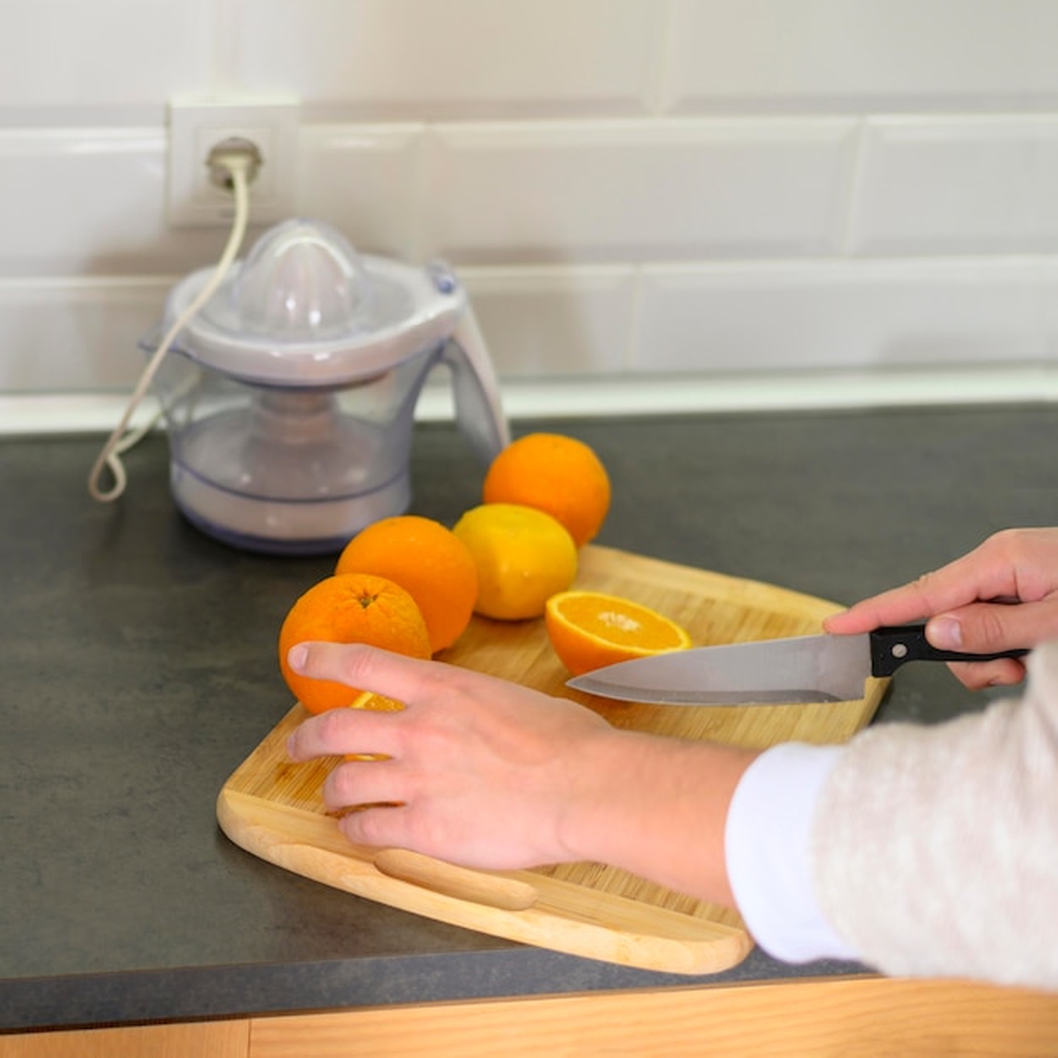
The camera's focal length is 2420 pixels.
the kitchen knife est. width (metres): 0.03
the orange at pixel (349,624) est. width (metres): 0.07
sensor-to-juicer lid distance (metres): 1.35
depth of the orange at pixel (349,624) (metres): 1.20
